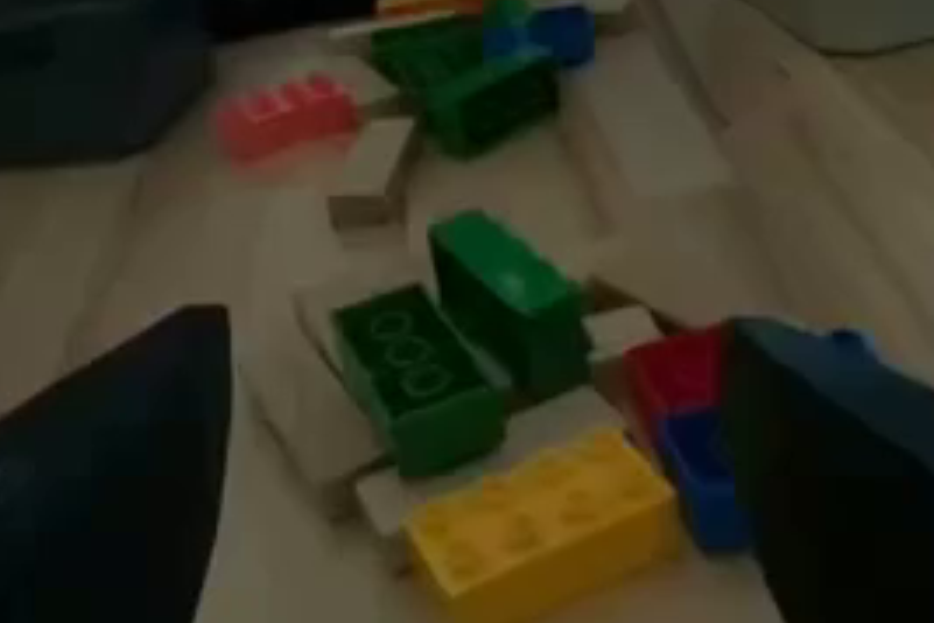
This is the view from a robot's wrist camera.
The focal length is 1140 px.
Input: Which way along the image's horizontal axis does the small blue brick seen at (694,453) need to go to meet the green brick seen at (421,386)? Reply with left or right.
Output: left
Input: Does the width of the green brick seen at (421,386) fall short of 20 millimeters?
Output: no
